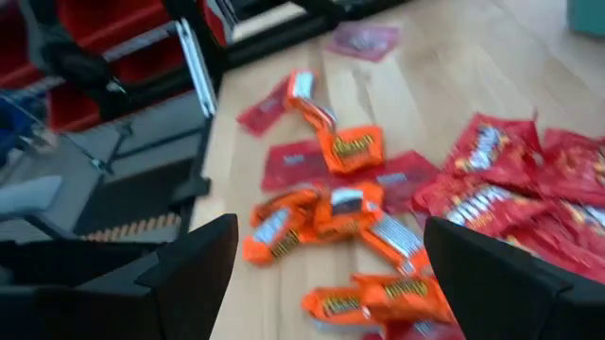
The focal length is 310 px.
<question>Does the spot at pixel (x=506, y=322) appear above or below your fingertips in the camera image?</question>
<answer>In the camera image, the spot at pixel (x=506, y=322) is below the fingertips.</answer>
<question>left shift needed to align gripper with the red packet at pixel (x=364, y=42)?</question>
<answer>no</answer>
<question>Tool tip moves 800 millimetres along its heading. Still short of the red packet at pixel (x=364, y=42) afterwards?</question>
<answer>no</answer>
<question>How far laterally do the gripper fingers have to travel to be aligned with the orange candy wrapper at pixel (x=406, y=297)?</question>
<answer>About 58 millimetres right.</answer>
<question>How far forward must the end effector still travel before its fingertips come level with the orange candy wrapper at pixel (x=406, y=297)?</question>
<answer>Something like 65 millimetres.</answer>
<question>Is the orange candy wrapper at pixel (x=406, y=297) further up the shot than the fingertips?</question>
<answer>No.</answer>
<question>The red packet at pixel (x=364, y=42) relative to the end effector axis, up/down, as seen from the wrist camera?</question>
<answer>Shift 76 millimetres up to line up.</answer>
